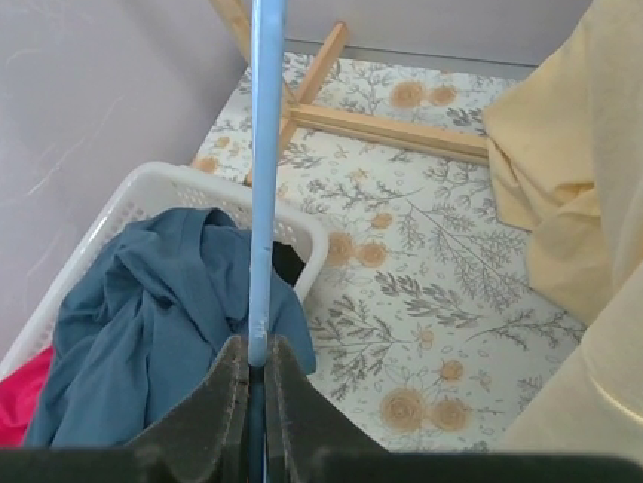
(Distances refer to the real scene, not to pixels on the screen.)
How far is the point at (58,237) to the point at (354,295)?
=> 0.347 meters.
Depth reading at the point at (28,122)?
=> 0.585 meters.
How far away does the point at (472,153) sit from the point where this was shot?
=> 0.600 meters.
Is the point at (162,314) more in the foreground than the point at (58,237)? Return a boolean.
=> True
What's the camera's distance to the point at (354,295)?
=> 0.589 meters.
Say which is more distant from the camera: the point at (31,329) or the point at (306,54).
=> The point at (306,54).
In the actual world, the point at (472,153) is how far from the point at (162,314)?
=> 0.345 meters.
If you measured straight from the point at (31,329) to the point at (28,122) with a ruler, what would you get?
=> 0.214 meters.
